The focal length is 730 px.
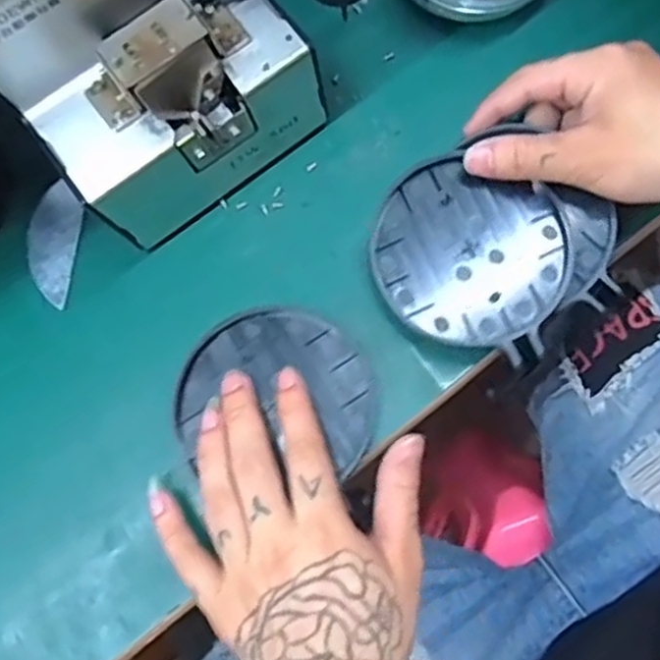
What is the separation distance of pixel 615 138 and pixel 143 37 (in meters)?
0.216

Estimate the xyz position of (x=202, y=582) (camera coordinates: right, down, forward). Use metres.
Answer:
(-0.057, 0.115, 0.354)

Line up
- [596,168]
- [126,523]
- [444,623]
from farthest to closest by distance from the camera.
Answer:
[444,623]
[126,523]
[596,168]

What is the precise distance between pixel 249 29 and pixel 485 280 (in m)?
0.165

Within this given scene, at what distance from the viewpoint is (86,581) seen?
1.256ft

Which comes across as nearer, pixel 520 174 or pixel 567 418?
pixel 520 174

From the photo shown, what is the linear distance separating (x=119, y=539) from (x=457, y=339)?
0.196m

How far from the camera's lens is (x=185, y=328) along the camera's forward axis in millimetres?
398

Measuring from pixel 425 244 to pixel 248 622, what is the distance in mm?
195

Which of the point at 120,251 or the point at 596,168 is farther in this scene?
the point at 120,251

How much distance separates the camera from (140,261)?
40.6 cm

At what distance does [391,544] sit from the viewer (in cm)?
34.7

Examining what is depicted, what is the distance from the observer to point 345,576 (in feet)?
1.087

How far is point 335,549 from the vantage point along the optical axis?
0.334 metres

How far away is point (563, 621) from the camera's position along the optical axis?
1.569 feet

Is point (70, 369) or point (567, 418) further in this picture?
point (567, 418)

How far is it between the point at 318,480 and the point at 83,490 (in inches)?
4.90

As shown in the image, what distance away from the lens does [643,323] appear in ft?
1.838

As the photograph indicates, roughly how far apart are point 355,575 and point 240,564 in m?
0.054

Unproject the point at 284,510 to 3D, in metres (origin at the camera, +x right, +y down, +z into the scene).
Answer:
(-0.019, 0.081, 0.344)

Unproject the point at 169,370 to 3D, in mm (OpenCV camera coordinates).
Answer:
(-82, 20, 393)

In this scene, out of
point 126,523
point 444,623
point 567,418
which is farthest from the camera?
point 567,418

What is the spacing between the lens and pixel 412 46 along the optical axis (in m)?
0.415
